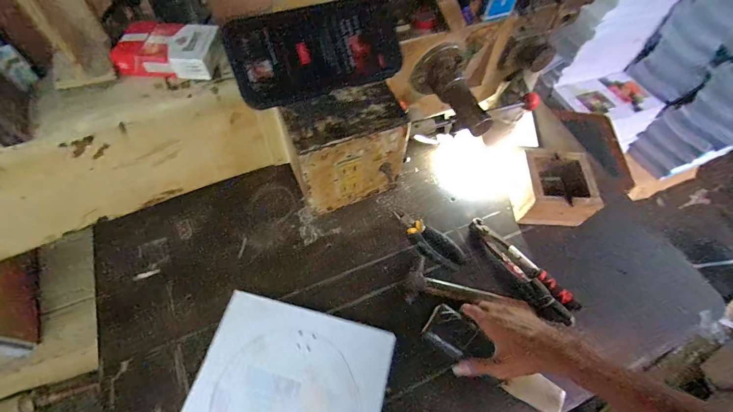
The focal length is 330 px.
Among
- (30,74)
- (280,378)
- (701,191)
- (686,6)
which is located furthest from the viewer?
(701,191)

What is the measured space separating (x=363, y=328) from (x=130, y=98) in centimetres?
41.4

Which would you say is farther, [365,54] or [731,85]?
[731,85]

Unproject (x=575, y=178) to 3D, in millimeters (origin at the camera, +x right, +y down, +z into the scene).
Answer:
(402, -52, 635)

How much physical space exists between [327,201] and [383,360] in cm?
25.9

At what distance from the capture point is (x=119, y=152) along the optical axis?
13.52 inches

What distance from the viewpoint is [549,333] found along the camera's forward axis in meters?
0.409

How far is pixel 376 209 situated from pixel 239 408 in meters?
0.381

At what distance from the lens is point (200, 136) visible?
372mm

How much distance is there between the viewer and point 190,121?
0.349 meters

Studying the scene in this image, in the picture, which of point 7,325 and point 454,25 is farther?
point 7,325

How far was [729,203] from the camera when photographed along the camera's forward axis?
1812 mm

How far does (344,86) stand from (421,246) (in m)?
0.335

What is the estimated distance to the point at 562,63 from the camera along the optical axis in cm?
143.0

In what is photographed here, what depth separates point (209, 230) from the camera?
1.959 feet

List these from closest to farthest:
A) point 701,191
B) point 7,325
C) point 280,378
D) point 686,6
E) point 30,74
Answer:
point 30,74 → point 280,378 → point 7,325 → point 686,6 → point 701,191

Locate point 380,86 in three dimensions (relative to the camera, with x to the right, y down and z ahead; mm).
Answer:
(15, -128, 354)

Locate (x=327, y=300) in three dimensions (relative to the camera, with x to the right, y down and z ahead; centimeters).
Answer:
(-6.9, 16.9, 59.3)

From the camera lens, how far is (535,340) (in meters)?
0.410

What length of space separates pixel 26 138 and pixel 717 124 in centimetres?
213.3

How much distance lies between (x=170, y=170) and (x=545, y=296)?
570 millimetres

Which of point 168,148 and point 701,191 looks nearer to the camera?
point 168,148

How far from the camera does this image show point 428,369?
543 millimetres
